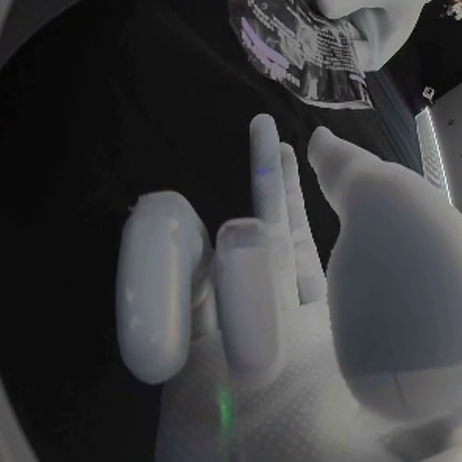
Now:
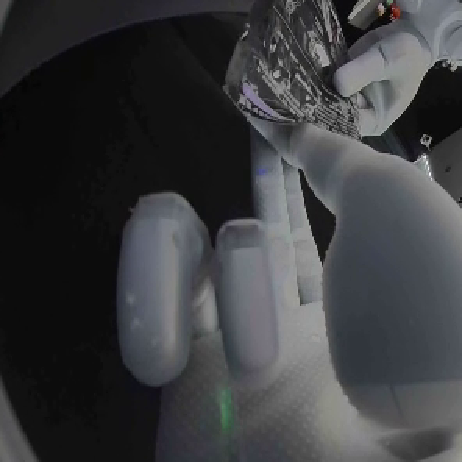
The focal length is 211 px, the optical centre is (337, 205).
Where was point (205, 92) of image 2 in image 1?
[196, 54]
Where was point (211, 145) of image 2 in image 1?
[205, 106]
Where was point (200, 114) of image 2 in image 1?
[192, 76]
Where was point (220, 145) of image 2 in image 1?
[215, 105]
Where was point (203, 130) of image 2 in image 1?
[196, 91]
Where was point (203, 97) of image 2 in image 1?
[194, 58]
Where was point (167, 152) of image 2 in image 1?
[160, 118]
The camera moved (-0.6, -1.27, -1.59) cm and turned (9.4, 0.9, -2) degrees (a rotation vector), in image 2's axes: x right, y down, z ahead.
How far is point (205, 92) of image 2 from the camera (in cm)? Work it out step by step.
Match in image 1: (196, 54)
Lens distortion: too large to triangulate
Depth ~ 57.7 cm
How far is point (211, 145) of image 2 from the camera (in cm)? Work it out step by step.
Match in image 1: (205, 106)
Lens distortion: too large to triangulate
Depth ~ 54.2 cm
